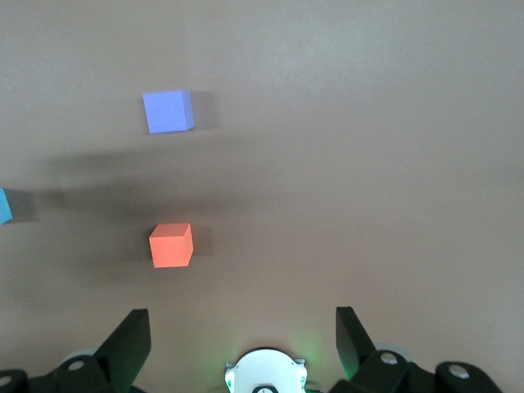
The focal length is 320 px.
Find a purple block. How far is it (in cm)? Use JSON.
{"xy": [168, 111], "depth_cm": 48.1}
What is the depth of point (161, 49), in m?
0.506
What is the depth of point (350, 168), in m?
0.575
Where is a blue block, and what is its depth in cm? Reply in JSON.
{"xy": [4, 205], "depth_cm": 58.4}
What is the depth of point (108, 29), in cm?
49.6
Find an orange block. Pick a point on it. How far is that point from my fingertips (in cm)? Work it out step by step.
Where the fingertips would meet: pixel (243, 313), depth: about 16.4 cm
Orange block: pixel (171, 245), depth: about 55.7 cm
Ahead = object depth - fingertip depth = 55.7 - 16.4 = 39.3 cm
Right of the fingertips: about -15.2 cm
Down from the fingertips: about 2.4 cm
Distance = sqrt(ahead^2 + right^2 + down^2) = sqrt(39.3^2 + (-15.2)^2 + 2.4^2) = 42.2 cm
